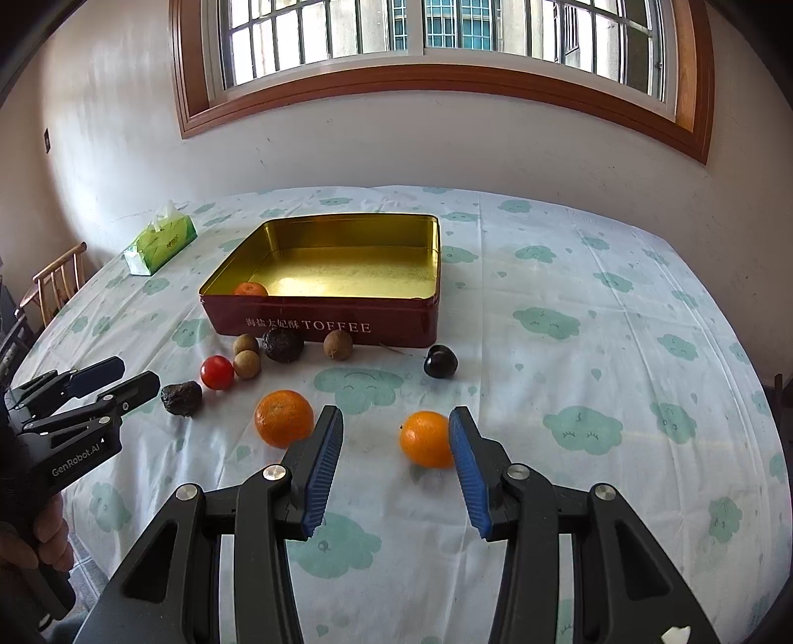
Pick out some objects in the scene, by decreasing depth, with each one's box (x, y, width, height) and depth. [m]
1. green tissue pack: [123, 201, 74, 75]; 0.428 m
2. orange fruit: [233, 282, 35, 14]; 0.284 m
3. small brown fruit: [232, 334, 27, 22]; 0.249 m
4. dark wrinkled fruit: [262, 327, 42, 36]; 0.245 m
5. small brown fruit: [323, 329, 30, 32]; 0.245 m
6. small brown fruit: [233, 350, 28, 29]; 0.233 m
7. dark wrinkled fruit: [424, 345, 34, 33]; 0.229 m
8. red cherry tomato: [200, 355, 35, 35]; 0.222 m
9. dark wrinkled fruit: [161, 381, 41, 35]; 0.200 m
10. orange fruit: [254, 390, 60, 59]; 0.183 m
11. orange fruit: [399, 411, 54, 57]; 0.174 m

